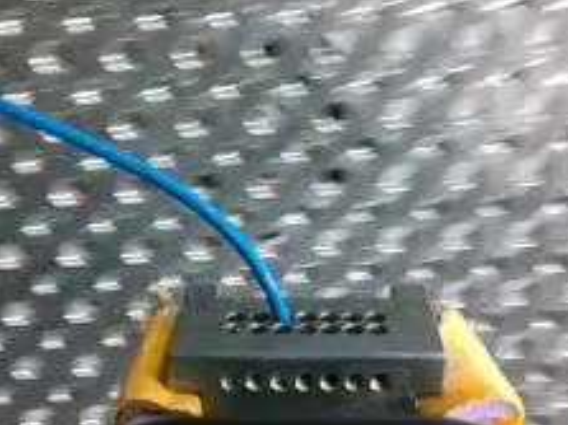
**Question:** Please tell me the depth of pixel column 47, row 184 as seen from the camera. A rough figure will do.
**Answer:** 9 inches

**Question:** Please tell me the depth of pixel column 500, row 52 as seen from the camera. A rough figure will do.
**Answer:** 9 inches

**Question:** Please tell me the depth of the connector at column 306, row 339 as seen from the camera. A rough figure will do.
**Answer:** 4 inches

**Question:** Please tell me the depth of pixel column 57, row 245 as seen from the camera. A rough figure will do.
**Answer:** 9 inches

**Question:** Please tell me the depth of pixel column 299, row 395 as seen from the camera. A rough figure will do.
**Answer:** 4 inches

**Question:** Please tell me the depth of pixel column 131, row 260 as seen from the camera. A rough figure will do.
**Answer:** 9 inches

